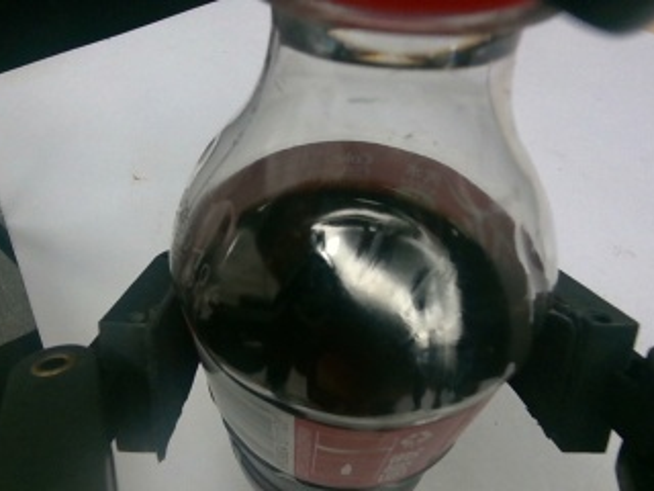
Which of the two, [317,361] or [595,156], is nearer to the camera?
[317,361]

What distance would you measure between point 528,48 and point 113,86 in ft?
1.17

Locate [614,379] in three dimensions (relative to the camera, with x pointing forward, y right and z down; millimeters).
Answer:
(80, 50, 24)

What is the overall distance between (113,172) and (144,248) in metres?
0.08

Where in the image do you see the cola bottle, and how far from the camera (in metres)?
(360, 295), 0.066 metres

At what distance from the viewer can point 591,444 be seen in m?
0.09

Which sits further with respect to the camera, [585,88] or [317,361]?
[585,88]

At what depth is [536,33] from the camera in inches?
15.60

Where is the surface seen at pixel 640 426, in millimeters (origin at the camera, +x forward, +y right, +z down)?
(73, 50, 29)

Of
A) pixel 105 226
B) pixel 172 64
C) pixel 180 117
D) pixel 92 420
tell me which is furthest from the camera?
pixel 172 64

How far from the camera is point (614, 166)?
29.5cm

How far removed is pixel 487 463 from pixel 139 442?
15.5cm

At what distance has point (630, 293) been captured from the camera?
235 mm

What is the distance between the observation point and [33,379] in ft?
0.22

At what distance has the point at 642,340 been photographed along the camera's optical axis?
217 mm

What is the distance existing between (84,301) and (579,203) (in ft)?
0.96

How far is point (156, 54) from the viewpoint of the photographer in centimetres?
39.9

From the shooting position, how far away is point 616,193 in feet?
0.92
